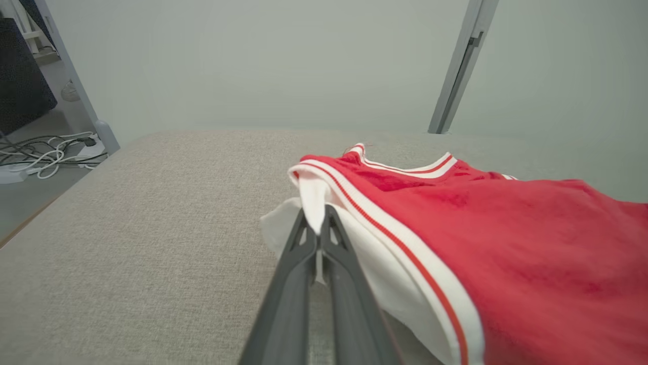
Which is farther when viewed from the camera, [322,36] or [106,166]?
[322,36]

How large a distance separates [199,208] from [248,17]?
20.22 inches

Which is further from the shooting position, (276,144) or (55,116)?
(55,116)

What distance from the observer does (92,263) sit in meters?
0.20

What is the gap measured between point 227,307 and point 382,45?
0.64m

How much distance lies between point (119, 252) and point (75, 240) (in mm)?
58

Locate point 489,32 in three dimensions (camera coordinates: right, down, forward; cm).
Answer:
(39.4, -38.9, 57.3)

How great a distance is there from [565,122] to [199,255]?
0.99m

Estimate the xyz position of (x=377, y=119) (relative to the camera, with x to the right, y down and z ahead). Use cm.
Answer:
(15.2, -21.6, 70.5)

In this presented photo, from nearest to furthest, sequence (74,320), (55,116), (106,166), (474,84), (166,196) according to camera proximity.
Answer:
1. (74,320)
2. (166,196)
3. (106,166)
4. (474,84)
5. (55,116)

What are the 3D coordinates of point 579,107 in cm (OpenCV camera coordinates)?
(73.1, -25.2, 67.5)

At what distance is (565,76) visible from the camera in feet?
2.04

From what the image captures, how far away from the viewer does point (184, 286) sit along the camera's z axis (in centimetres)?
18.9

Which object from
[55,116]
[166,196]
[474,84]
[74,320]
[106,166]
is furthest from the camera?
[55,116]

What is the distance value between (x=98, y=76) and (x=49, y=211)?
1.867ft

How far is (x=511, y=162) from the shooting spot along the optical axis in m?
0.35

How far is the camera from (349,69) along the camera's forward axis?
622 mm

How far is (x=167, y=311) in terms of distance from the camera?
175 millimetres

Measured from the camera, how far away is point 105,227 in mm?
234

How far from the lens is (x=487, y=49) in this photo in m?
0.60

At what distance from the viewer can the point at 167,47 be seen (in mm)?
589

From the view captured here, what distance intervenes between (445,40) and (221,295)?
69.7 centimetres

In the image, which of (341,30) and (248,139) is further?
(341,30)
